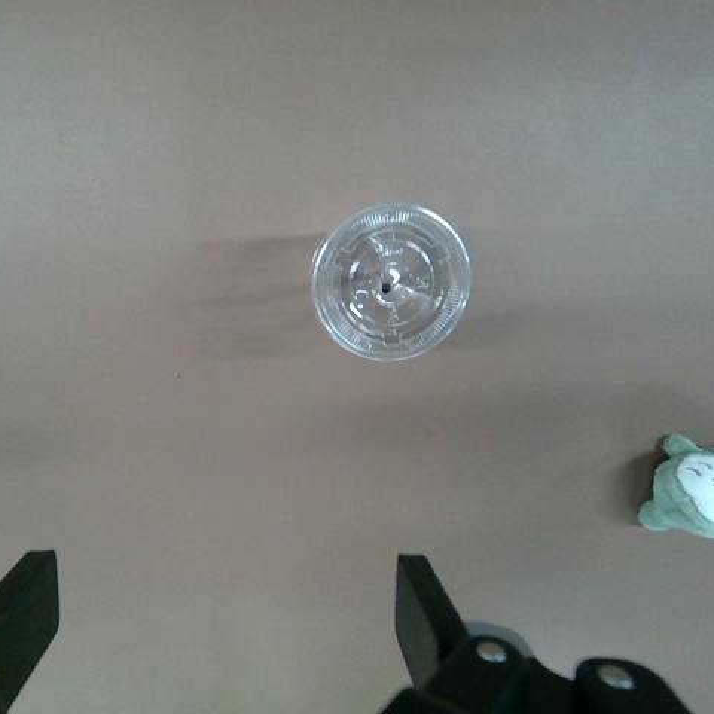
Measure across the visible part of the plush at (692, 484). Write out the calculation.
True size ≈ 8.0 cm
Edges: (690, 531), (694, 443)
Size in pixels = √((694 − 690)² + (531 − 443)²) = 88 px
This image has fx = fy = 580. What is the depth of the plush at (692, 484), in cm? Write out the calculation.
Distance = focal length × true size / size in pixels = 580 × 8.0 / 88 = 52.7 cm
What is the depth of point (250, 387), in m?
0.519
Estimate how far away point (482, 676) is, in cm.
9.8
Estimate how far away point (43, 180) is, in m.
0.470
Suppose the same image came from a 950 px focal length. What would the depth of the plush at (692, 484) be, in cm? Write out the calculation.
Distance = focal length × true size / size in pixels = 950 × 8.0 / 88 = 86.4 cm
